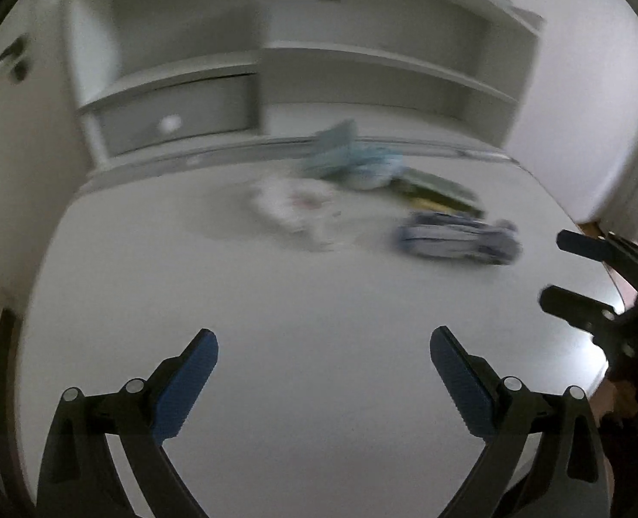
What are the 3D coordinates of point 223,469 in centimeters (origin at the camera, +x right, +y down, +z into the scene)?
(-5.5, 12.0, 10.8)

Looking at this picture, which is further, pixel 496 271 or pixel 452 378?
pixel 496 271

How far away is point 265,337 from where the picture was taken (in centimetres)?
16.4

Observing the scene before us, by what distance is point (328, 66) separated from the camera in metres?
0.38

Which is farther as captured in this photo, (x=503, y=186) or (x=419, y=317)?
(x=503, y=186)

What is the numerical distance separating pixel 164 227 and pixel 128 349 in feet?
0.38

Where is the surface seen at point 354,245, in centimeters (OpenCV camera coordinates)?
(2.9, -1.1, 22.0)

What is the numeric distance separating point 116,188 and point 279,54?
9.80 inches

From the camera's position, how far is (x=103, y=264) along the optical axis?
179 millimetres

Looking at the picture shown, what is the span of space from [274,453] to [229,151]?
1.025 feet

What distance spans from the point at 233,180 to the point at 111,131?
0.22 m

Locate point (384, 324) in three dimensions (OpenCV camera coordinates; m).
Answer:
(0.046, 0.046, 0.178)

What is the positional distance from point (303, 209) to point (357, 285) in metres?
0.09

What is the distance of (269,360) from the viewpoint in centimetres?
15.5

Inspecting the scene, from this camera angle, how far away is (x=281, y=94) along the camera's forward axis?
1.320 ft

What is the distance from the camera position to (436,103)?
47.7 centimetres

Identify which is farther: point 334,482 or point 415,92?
point 415,92

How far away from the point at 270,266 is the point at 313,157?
15.3 cm

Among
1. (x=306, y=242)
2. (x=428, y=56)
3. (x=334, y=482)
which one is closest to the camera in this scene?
(x=334, y=482)

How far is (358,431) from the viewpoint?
0.433 feet

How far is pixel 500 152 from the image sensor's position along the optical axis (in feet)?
1.41

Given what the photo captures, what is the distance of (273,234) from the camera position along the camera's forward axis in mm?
218

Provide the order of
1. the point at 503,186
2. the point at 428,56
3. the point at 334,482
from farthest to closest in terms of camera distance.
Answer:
the point at 428,56, the point at 503,186, the point at 334,482
